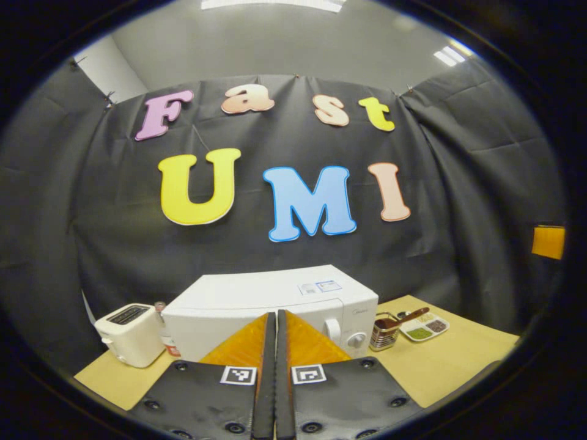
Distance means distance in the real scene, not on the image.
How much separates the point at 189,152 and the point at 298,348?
0.835m

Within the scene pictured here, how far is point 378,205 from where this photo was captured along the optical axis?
0.806m

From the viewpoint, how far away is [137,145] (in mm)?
622

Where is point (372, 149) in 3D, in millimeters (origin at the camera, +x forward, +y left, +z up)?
(866, -400, 398)

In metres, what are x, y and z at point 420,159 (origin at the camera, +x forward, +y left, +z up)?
(0.910, -0.745, 0.393)

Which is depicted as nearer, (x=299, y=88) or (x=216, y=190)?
(x=216, y=190)

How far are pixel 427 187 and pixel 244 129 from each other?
3.233 feet

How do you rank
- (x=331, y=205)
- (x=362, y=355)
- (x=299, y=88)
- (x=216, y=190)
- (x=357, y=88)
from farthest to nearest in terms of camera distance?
(x=357, y=88), (x=299, y=88), (x=331, y=205), (x=216, y=190), (x=362, y=355)

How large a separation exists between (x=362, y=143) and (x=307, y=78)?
58.5 centimetres

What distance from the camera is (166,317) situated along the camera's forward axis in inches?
10.56

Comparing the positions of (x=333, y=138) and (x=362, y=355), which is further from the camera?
(x=333, y=138)

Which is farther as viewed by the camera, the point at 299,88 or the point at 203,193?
the point at 299,88

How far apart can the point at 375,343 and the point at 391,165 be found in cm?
86.8

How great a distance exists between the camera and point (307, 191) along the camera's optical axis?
74.9cm

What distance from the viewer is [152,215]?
597 millimetres

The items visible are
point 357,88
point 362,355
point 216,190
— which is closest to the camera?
point 362,355

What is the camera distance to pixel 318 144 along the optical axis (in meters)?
0.804

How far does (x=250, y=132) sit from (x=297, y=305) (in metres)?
0.764

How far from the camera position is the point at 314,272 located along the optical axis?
534mm

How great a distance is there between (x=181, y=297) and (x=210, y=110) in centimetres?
89.5

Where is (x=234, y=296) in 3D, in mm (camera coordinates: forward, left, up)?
(383, 126, -191)

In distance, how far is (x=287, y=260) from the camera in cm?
70.7

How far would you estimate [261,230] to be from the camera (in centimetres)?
70.2
